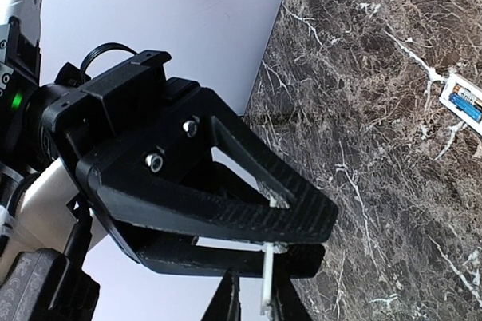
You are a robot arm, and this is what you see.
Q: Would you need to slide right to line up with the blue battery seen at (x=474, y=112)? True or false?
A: true
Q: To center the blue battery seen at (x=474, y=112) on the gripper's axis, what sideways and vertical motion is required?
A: right: 21.9 cm / up: 2.1 cm
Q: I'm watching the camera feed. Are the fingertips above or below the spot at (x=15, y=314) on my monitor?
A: above
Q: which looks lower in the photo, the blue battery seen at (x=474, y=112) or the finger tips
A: the finger tips
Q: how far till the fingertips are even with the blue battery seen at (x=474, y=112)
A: 13.4 cm
